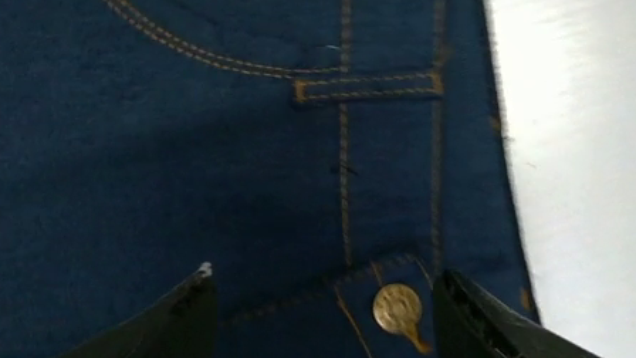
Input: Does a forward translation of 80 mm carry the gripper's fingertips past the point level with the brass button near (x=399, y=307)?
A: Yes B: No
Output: A
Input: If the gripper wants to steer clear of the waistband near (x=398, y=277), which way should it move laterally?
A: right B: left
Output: B
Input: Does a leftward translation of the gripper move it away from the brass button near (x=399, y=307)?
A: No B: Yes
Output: B
